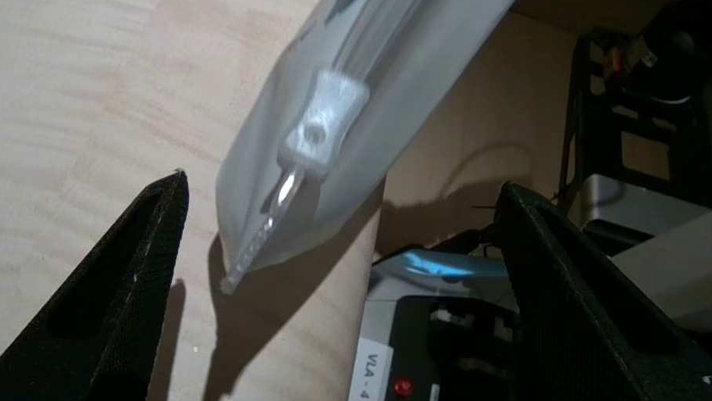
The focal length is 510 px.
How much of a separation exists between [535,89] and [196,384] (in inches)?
54.68

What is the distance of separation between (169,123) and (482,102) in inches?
47.02

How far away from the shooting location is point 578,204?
20.19 inches

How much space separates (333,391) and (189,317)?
0.063 metres

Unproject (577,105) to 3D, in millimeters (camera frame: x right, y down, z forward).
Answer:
(237, -103, 577)

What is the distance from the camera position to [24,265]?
166mm

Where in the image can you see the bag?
(379, 61)

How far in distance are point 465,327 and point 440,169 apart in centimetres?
45.7

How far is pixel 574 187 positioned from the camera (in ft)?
1.734

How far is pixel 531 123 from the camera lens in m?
1.344

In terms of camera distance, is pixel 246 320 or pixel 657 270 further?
pixel 657 270

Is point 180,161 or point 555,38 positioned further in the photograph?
point 555,38

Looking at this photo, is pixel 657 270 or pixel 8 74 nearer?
pixel 8 74

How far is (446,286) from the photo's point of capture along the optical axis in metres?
0.803

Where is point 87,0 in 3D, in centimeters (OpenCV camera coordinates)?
(-12.3, -9.2, 22.3)

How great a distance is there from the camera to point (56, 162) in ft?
0.608

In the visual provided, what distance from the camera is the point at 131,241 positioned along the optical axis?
0.093 meters

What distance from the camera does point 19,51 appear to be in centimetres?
20.1
